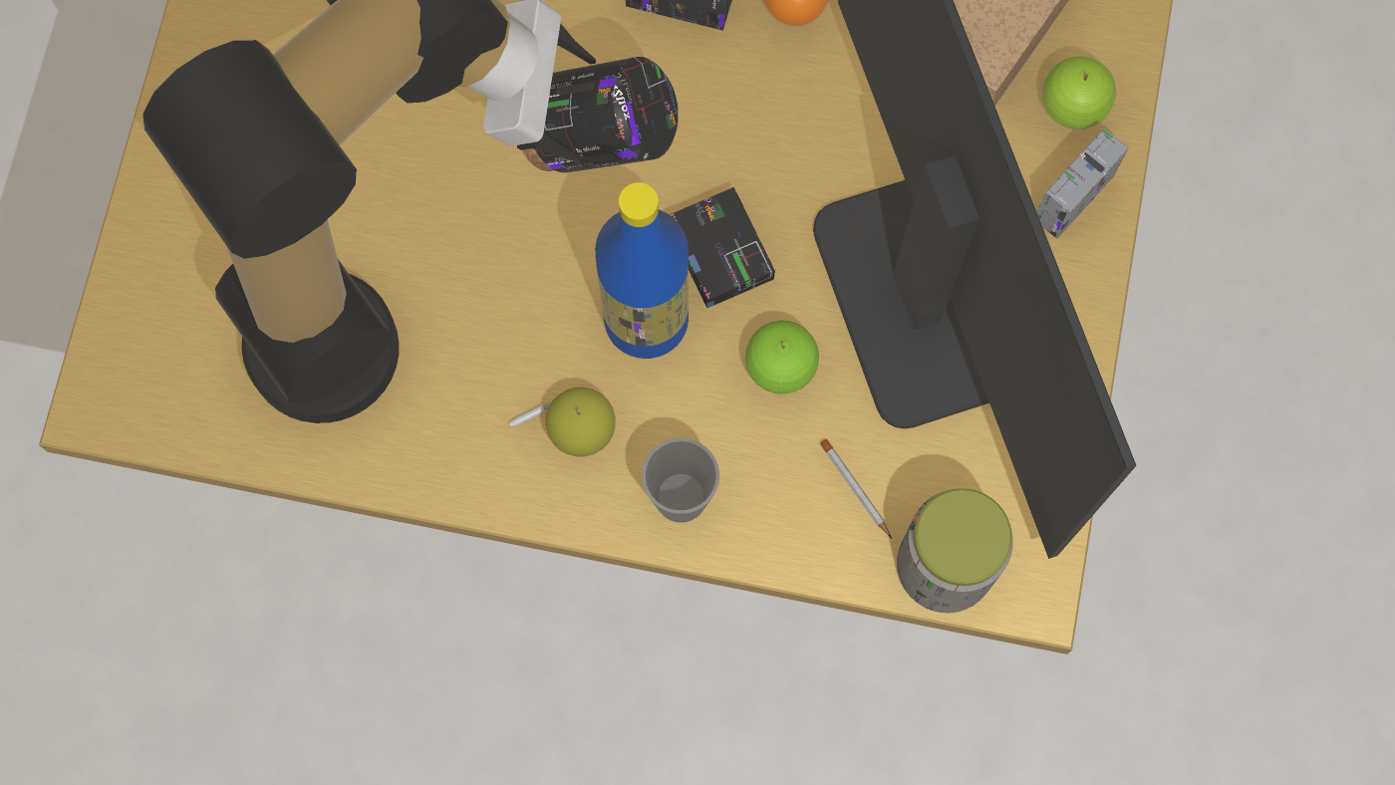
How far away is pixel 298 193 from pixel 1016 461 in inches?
26.14

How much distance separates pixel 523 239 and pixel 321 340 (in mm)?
261

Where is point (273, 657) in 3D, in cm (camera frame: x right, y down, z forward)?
(-50.6, 31.7, 255.6)

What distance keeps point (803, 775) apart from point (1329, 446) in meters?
0.763

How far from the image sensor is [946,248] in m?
1.699

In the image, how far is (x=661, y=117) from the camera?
1.812 metres

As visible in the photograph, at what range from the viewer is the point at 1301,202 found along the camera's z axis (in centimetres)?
271.2

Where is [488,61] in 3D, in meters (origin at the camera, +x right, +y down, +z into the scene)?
(-0.164, -0.260, 1.685)

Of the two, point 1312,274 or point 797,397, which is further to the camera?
point 1312,274

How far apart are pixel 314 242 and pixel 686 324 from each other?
16.18 inches

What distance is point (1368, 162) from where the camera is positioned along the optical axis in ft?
8.945

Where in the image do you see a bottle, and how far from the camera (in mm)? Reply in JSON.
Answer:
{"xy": [643, 275], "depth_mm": 1715}

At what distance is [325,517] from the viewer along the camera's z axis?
8.535ft

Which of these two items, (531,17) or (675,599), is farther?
(675,599)

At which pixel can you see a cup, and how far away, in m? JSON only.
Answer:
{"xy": [681, 478], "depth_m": 1.880}

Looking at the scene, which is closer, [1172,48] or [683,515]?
[683,515]

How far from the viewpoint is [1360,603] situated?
257.8 cm

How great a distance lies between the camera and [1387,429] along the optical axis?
2.635 meters

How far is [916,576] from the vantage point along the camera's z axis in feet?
5.827
